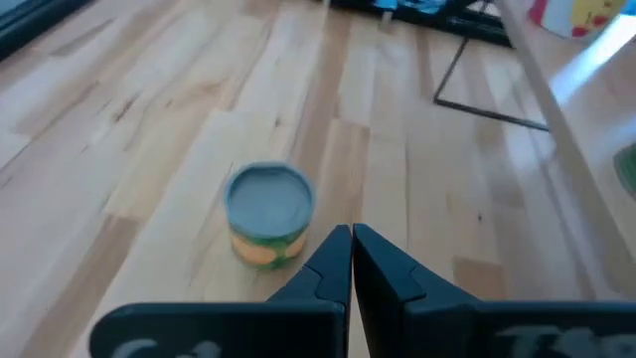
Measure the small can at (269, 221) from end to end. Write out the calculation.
Real size ≈ 8.2 cm
Opposite edges: (269, 162), (269, 268)
Size in the image = 268 - 162 = 106 px
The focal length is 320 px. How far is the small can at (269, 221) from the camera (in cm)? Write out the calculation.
Depth = focal length × real size / size in the image = 320 × 8.2 / 106 = 24.8 cm
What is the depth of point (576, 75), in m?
0.227
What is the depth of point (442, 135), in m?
0.393
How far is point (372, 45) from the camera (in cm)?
49.8
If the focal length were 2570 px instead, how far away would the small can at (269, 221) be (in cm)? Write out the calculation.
Depth = focal length × real size / size in the image = 2570 × 8.2 / 106 = 198.8 cm
